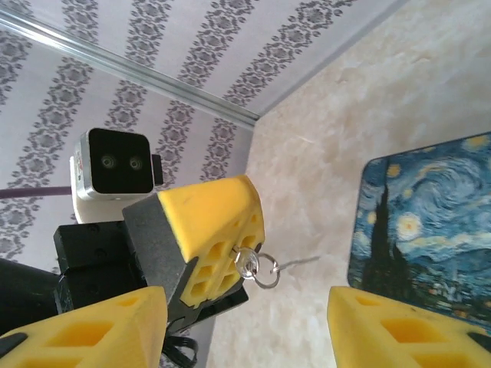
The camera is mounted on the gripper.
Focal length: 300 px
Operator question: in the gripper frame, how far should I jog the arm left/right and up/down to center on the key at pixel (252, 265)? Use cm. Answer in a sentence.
Aligning the claw with the key at pixel (252, 265) in the gripper's own frame takes 0.3cm right and 2.7cm down.
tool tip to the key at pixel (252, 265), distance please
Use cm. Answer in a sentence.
The key at pixel (252, 265) lies roughly 5.5cm from the fingertips.
